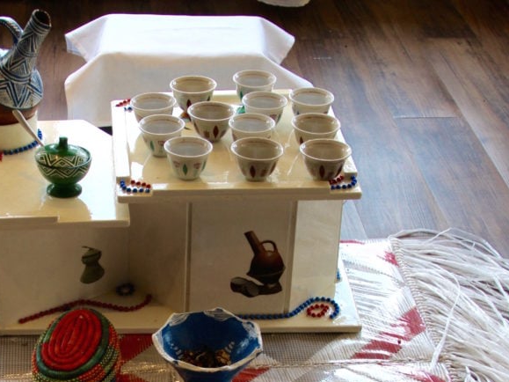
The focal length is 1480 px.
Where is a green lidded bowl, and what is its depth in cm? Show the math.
Position in the image: (63, 166)
Edges: (59, 137), (69, 197)
Span in the image = sqrt((69 - 59)^2 + (197 - 137)^2) = 61 px
Real span ≈ 8.2 cm
Depth = focal length * real span / span in the image = 1480 * 8.2 / 61 = 199.0 cm
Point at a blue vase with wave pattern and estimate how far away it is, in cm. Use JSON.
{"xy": [208, 379], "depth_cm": 180.6}
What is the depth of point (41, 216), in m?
1.956
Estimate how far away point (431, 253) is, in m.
2.262
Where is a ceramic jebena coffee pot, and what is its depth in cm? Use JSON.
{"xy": [6, 73], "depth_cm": 205.4}
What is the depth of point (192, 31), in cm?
262.4
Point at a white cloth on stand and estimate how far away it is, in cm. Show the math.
Position in the image: (168, 56)
Edges: (65, 80), (294, 39)
Span in the image = sqrt((294 - 65)^2 + (80 - 39)^2) = 233 px
Real span ≈ 40.1 cm
Depth = focal length * real span / span in the image = 1480 * 40.1 / 233 = 254.7 cm
